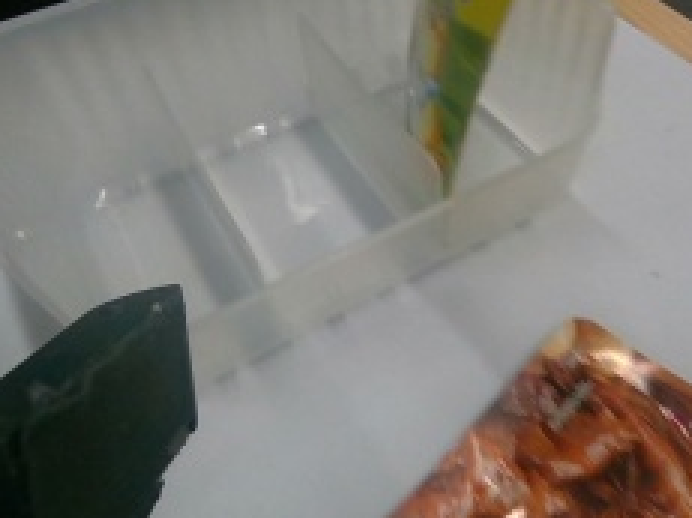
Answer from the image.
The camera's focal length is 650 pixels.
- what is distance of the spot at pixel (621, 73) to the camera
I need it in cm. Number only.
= 36.4
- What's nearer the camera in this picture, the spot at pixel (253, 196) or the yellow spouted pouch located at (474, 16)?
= yellow spouted pouch located at (474, 16)
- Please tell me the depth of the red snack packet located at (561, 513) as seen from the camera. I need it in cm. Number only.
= 20.7
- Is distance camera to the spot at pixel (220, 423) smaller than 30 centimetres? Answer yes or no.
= yes
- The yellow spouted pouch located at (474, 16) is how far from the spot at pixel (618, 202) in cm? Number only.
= 14.0
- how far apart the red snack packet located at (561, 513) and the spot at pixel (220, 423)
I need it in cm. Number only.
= 13.1
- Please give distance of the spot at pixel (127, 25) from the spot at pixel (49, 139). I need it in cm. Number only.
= 6.0
